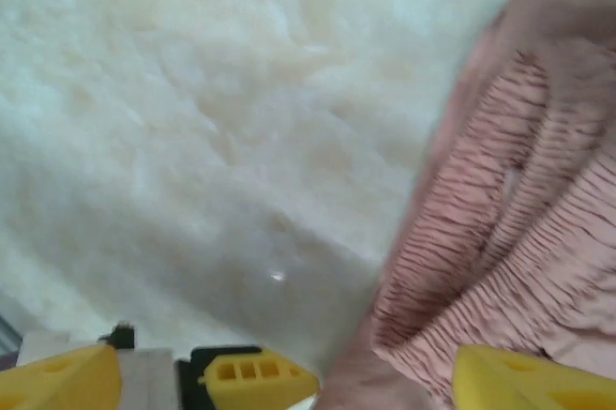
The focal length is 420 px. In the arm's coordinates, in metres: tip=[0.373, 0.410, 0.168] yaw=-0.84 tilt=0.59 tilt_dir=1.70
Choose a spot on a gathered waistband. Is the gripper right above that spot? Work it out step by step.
Gathered waistband: at (520, 224)
Going straight down, the gripper lands at: (415, 247)
Error right in the picture ≈ 0.045 m
Error up in the picture ≈ 0.017 m
Picture right, in the arm's axes = (cos(yaw), sin(yaw)) = (cos(-0.84), sin(-0.84)) = (0.667, -0.745)
Picture up, in the arm's axes = (-sin(yaw), cos(yaw)) = (0.745, 0.667)
Move = error right × picture right + error up × picture up = 0.045 × (0.667, -0.745) + 0.017 × (0.745, 0.667) = (0.043, -0.022) m
Goal = tip + move = (0.373, 0.410) + (0.043, -0.022) = (0.416, 0.388) m
Length of the move = √(0.043² + (-0.022)²) = 0.048 m
Lined up (within 0.02 m)? 0.048 ≥ 0.02, so no
